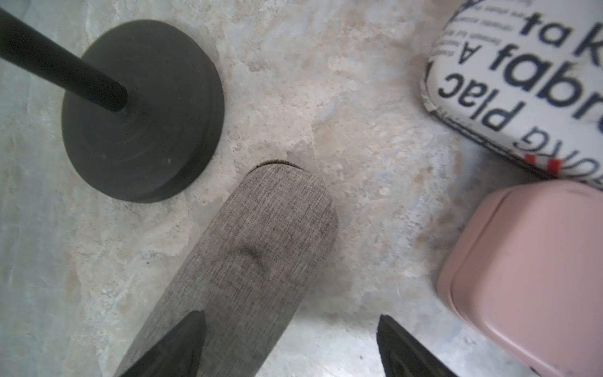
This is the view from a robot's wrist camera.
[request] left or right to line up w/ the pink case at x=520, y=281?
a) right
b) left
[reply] a
